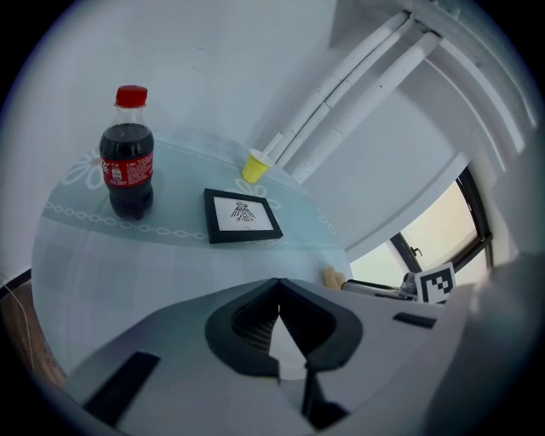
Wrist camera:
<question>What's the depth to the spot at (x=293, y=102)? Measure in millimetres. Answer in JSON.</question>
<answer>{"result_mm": 620}</answer>
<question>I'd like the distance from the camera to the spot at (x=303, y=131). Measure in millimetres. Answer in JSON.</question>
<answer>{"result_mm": 541}</answer>
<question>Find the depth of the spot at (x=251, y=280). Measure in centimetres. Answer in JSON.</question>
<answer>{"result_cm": 18.9}</answer>
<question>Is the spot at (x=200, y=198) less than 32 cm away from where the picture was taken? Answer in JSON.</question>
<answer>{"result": true}</answer>
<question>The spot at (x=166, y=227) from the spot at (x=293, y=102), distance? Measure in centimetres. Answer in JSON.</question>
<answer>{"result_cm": 89.7}</answer>
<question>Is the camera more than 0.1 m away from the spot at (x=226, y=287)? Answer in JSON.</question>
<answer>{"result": true}</answer>
